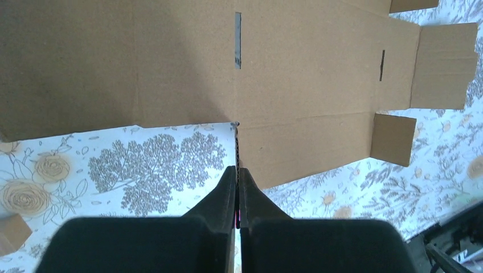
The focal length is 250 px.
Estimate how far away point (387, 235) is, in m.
0.032
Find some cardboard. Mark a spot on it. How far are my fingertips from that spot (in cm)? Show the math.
Where the fingertips would meet: at (239, 170), depth ≈ 14.9 cm
Cardboard: at (15, 231), depth ≈ 22.2 cm
Ahead = object depth - fingertip depth = 22.2 - 14.9 = 7.3 cm
Right of the fingertips ≈ -20.5 cm
Down from the fingertips ≈ 6.6 cm
Straight-line distance = √(ahead² + right² + down²) = √(7.3² + (-20.5)² + 6.6²) = 22.7 cm
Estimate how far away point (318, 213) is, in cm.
31.5
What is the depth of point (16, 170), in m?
0.217
